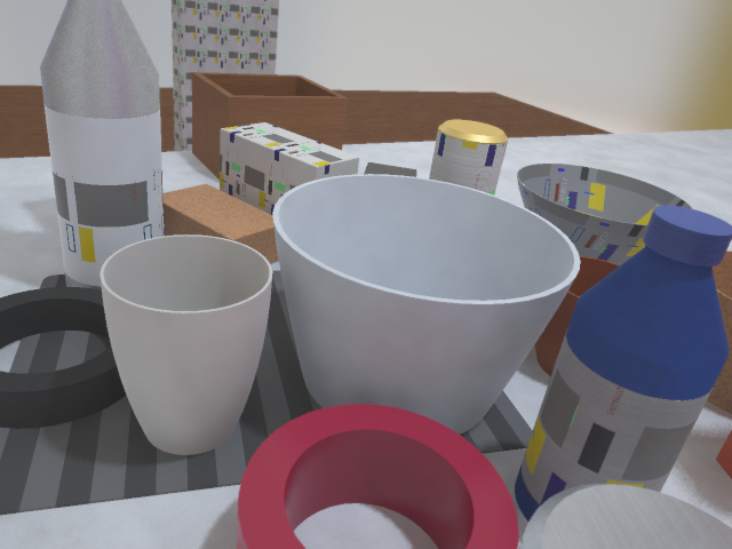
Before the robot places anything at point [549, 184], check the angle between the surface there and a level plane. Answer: 61°
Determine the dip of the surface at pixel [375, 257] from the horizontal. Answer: 76°
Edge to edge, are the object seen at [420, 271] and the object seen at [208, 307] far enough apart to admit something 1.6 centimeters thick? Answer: no
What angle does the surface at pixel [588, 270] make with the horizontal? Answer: 89°
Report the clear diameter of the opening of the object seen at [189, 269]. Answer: 7.5 centimeters
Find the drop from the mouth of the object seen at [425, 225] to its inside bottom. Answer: 9.8 centimeters
